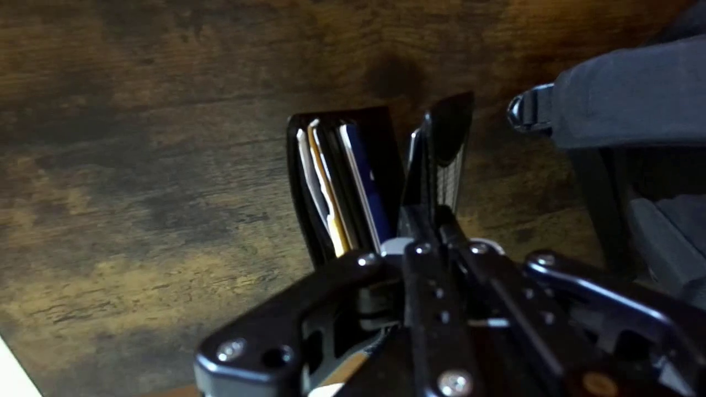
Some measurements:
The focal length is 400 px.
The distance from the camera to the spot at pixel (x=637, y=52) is 20.0 cm.
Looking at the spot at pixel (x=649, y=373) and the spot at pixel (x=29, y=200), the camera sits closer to the spot at pixel (x=649, y=373).
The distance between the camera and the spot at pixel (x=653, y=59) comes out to 19.4 cm.
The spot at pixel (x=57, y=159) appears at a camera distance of 23.0 cm.
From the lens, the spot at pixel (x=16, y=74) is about 20.7 cm away.
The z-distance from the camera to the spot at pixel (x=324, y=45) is 22.7 cm.
